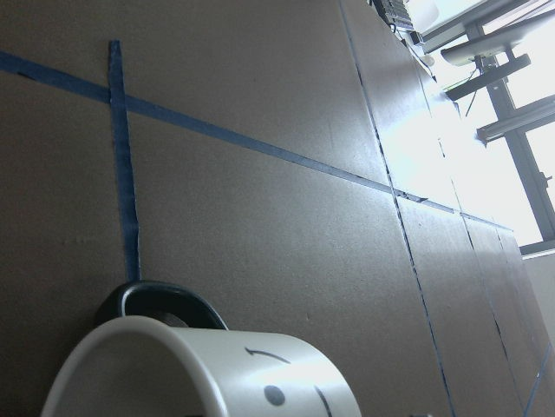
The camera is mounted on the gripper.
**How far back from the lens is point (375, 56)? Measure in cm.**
68.0

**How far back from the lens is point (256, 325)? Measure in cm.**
25.7

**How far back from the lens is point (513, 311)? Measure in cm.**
96.8

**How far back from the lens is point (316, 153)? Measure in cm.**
39.8

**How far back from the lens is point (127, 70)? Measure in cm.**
23.7

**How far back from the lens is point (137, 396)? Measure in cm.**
14.4

